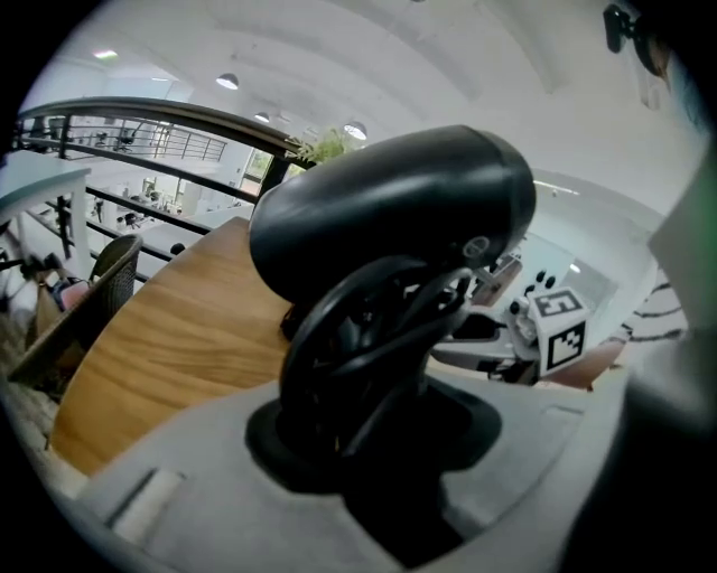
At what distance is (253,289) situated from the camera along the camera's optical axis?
10.22 inches

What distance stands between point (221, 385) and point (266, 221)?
169 mm

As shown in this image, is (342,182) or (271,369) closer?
(342,182)

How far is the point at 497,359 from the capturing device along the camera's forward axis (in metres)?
0.158

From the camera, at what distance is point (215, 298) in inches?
7.79

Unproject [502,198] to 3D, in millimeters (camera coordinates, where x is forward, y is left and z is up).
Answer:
(60, -63, 40)

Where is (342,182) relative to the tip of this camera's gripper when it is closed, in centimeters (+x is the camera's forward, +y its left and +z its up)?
(-3.9, 1.8, 10.1)

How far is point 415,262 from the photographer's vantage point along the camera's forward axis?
7.2 centimetres

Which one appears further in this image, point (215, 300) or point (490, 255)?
point (215, 300)

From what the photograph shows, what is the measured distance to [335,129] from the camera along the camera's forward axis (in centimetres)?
29.6

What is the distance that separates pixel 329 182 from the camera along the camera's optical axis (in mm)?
73

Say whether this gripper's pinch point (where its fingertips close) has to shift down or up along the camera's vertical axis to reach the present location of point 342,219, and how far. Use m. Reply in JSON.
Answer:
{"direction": "up", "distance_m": 0.083}

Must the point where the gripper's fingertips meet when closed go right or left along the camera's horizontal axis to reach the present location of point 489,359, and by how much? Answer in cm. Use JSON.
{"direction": "right", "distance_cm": 13.8}

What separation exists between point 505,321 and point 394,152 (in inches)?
9.89

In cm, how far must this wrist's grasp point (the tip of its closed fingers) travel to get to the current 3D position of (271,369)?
14.2

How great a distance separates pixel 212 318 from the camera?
17.4 cm

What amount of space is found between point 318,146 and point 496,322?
0.498m

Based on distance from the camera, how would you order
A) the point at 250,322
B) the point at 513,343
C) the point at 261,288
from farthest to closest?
the point at 261,288 → the point at 250,322 → the point at 513,343

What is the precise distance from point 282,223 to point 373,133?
541.1 cm

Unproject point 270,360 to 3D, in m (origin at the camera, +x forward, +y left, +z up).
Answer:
(0.182, 0.115, -0.094)

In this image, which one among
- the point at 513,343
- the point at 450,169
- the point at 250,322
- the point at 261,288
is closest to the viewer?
the point at 450,169

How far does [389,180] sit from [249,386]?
216 mm

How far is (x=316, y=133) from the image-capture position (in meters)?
0.310

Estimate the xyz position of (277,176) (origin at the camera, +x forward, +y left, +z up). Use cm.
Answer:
(46.1, 28.4, 35.6)

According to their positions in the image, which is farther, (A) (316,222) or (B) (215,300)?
(B) (215,300)

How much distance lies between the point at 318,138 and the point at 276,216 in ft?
1.277

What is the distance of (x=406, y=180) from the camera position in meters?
0.065
